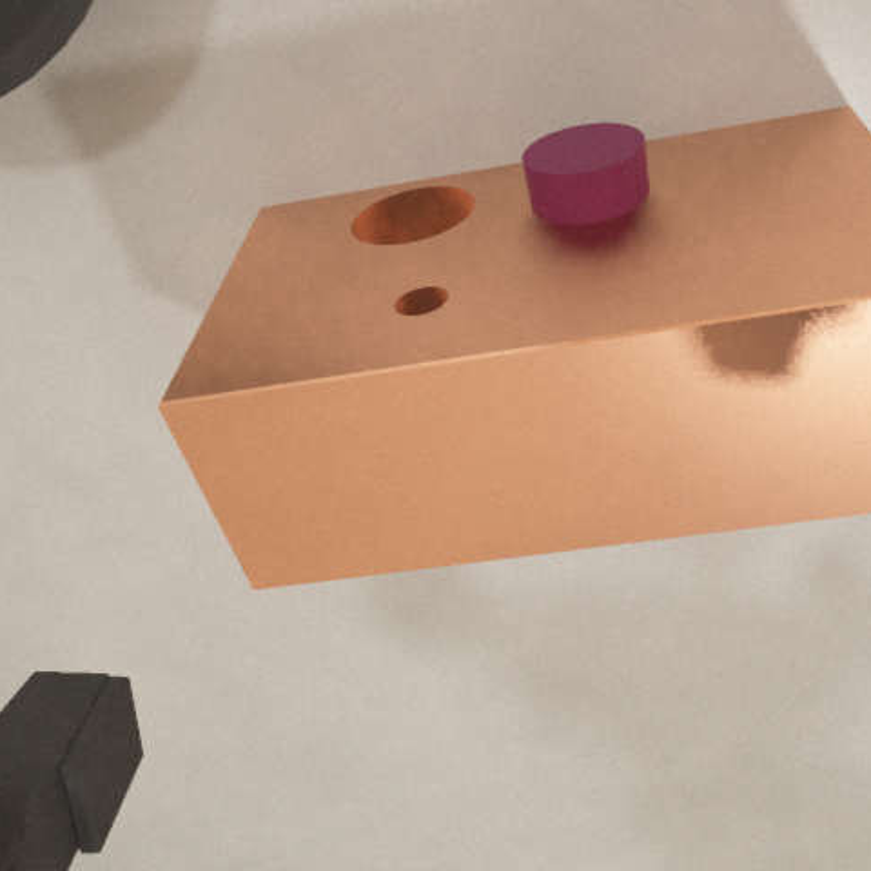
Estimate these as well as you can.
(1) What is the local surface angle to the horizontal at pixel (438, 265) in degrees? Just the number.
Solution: 90
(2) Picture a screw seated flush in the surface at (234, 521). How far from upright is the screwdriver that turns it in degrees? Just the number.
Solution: 0
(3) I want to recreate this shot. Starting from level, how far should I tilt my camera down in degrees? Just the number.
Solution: 51
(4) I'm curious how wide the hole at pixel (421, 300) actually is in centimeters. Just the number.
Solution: 1.0
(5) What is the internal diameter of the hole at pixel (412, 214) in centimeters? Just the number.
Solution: 2.7
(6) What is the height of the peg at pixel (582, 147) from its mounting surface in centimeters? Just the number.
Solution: 1.0
